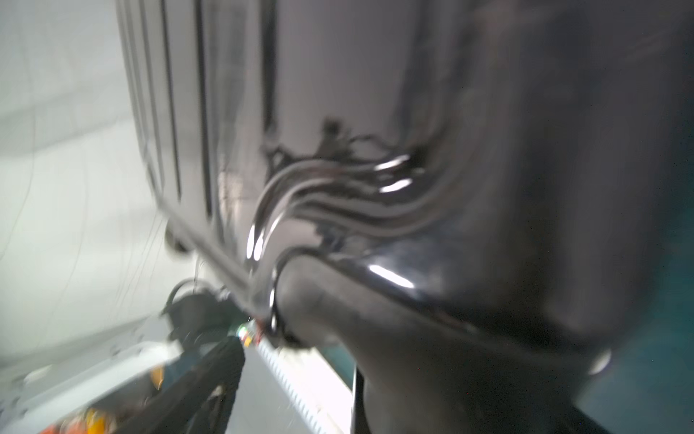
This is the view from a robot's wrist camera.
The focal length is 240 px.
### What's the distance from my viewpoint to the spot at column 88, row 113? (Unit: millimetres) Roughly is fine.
471 mm.

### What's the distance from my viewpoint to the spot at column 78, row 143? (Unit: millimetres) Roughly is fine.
482 mm.

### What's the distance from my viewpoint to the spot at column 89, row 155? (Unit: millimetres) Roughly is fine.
500 mm.

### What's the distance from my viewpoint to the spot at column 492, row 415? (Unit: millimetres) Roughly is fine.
83 mm.

